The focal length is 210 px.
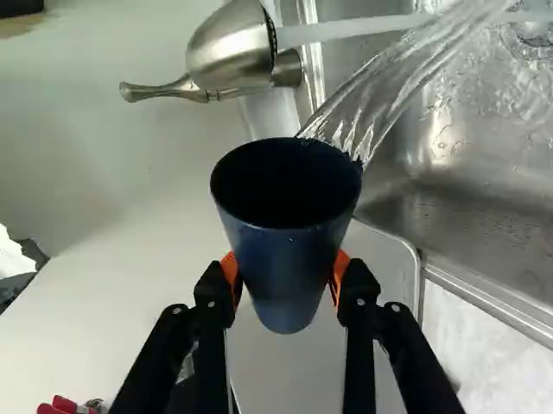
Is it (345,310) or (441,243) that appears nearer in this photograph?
(345,310)

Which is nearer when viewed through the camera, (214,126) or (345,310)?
(345,310)

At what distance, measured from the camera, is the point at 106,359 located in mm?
473

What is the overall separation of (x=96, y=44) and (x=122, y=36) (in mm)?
41

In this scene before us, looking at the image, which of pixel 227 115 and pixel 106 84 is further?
pixel 227 115

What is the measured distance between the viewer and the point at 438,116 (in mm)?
385

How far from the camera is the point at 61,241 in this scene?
1.202 feet

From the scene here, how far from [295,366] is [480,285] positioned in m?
0.326

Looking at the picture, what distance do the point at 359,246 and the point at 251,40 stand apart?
36.8 centimetres

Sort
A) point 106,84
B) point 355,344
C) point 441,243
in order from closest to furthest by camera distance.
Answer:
point 355,344
point 441,243
point 106,84

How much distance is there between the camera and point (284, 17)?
1.106ft

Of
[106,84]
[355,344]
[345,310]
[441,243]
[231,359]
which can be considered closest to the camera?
[355,344]

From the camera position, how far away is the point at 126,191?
390 millimetres

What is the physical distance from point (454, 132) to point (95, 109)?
62.7 centimetres

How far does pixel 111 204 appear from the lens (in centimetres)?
38.6

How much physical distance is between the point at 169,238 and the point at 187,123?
245 mm

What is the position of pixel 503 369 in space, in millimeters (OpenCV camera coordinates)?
(278, 196, 251)

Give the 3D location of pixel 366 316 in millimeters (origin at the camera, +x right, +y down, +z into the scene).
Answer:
(46, 57, 115)

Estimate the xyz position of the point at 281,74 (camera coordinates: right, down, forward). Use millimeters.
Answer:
(-7, -229, 330)

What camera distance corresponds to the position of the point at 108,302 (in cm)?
43.6

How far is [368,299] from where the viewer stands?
128mm

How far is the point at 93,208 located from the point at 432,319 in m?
0.615

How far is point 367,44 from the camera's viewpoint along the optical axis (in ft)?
1.110
